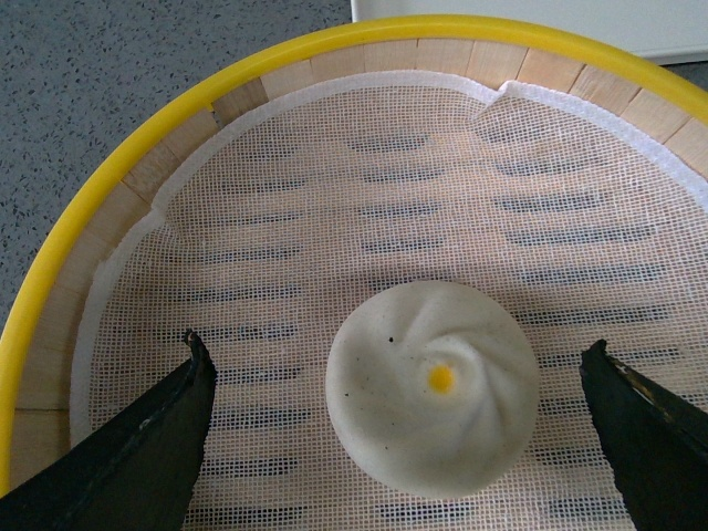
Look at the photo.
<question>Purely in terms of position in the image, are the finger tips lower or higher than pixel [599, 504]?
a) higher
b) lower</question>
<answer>a</answer>
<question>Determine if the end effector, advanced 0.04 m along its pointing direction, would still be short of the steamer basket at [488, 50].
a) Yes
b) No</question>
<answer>a</answer>
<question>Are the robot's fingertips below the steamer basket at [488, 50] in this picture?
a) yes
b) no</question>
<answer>a</answer>
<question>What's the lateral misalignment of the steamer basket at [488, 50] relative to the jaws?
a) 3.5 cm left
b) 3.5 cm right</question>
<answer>b</answer>
